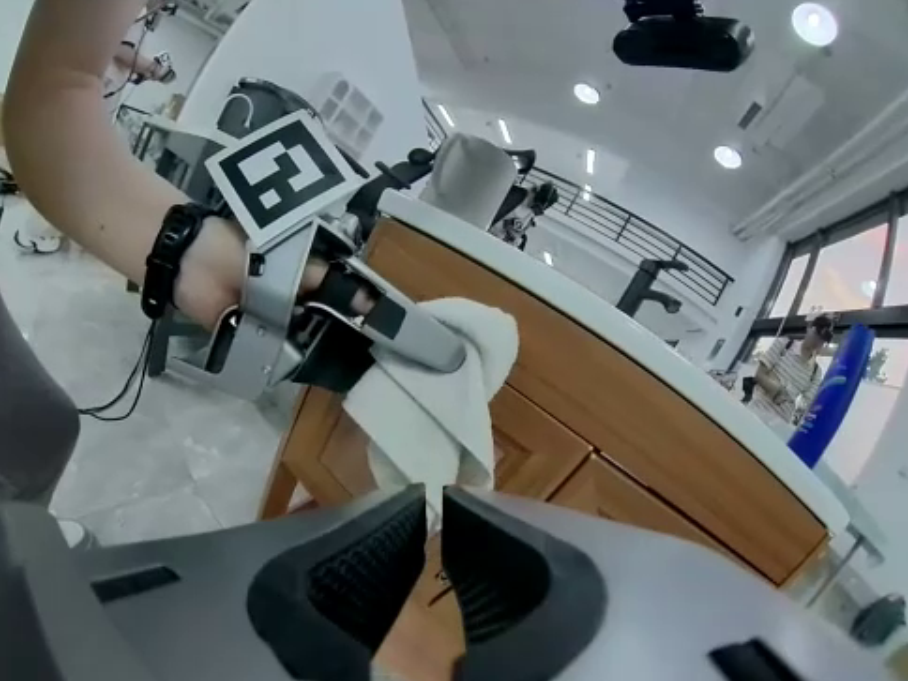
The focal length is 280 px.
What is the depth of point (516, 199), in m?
1.439
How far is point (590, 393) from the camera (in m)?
0.217
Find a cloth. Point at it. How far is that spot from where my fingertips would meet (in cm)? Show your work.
Where the fingertips would meet: pixel (417, 473), depth ≈ 10.7 cm
Cloth: pixel (424, 419), depth ≈ 18.5 cm
Forward = object depth - fingertip depth = 18.5 - 10.7 = 7.8 cm
Right of the fingertips ≈ 0.0 cm
Down from the fingertips ≈ 0.0 cm
Straight-line distance = sqrt(forward^2 + right^2 + down^2) = sqrt(7.8^2 + 0.0^2 + 0.0^2) = 7.8 cm
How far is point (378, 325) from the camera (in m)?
0.160
